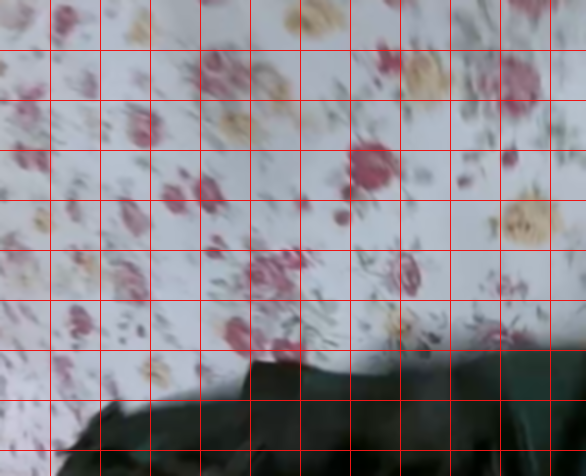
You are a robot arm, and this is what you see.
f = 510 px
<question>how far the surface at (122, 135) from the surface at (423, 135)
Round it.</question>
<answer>19 centimetres.</answer>
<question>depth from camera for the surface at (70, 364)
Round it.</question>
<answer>40 centimetres.</answer>
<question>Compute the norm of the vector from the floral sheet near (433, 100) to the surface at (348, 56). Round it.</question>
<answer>5 centimetres.</answer>
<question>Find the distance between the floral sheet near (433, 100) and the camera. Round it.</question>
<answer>23 centimetres.</answer>
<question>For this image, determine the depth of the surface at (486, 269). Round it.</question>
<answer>21 centimetres.</answer>
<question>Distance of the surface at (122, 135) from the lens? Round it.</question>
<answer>31 centimetres.</answer>
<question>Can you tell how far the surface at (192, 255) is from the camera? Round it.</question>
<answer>30 centimetres.</answer>
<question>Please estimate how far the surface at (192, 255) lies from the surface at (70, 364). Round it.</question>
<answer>19 centimetres.</answer>
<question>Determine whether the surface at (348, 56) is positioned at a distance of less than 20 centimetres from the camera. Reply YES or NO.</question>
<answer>NO.</answer>
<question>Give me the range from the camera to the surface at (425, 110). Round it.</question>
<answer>23 centimetres.</answer>
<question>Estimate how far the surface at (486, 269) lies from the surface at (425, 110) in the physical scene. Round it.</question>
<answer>8 centimetres.</answer>
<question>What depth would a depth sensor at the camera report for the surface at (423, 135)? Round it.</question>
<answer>23 centimetres.</answer>
